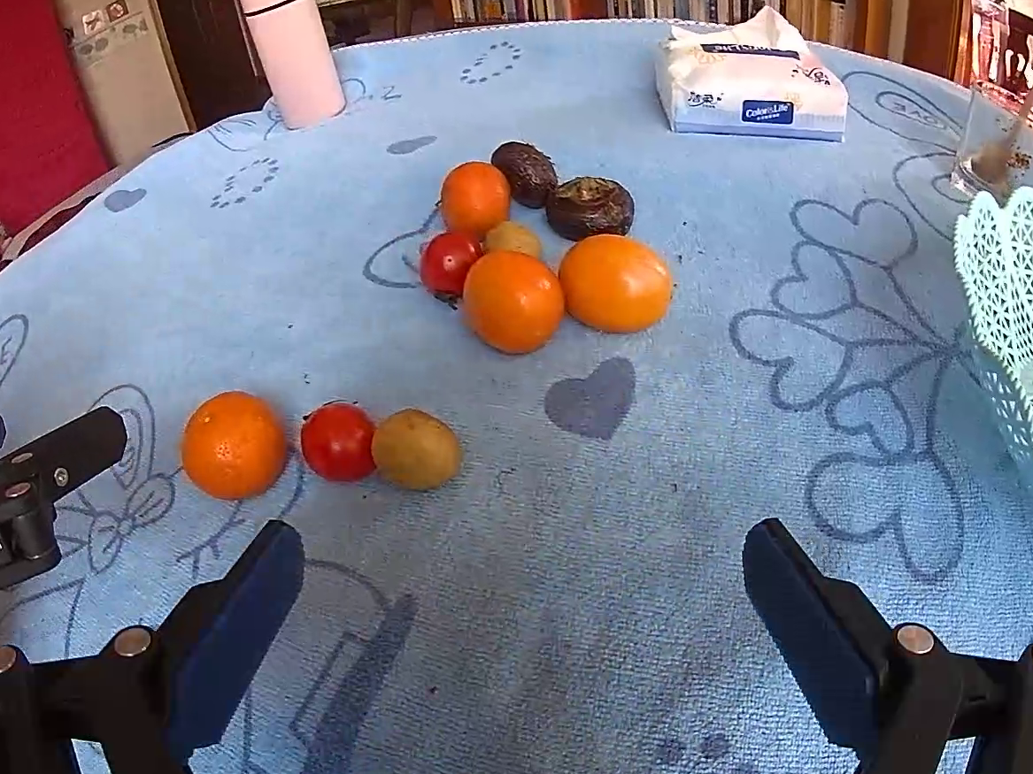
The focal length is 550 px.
To keep a tool well away from the tissue pack, on which side of the brownish-yellow fruit located at (413, 447) should it wait, left or right in the image?
Answer:
left
If a crop mistakenly cut the tissue pack out of the photo, which half was kept, left or right?
Answer:
left
Would the brownish-yellow fruit located at (413, 447) need a longer hook than the tissue pack to pull it in to the camera?
Answer:
no
